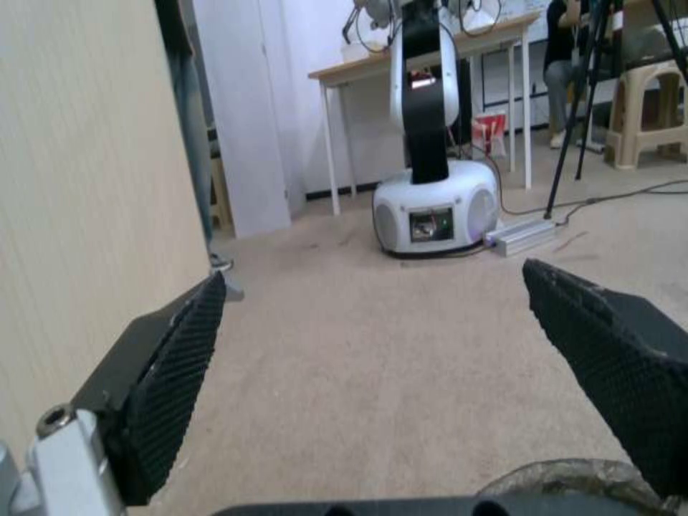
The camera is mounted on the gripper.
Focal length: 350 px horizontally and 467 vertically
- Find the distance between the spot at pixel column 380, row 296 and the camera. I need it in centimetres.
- 114.6 cm.
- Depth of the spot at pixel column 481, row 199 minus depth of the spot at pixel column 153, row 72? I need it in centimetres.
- 18.9 cm.
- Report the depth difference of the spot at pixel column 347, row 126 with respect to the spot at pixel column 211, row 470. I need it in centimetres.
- 191.6 cm.
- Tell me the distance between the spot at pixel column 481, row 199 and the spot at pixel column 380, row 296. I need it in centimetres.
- 52.2 cm.
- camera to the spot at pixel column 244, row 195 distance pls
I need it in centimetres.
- 213.4 cm.
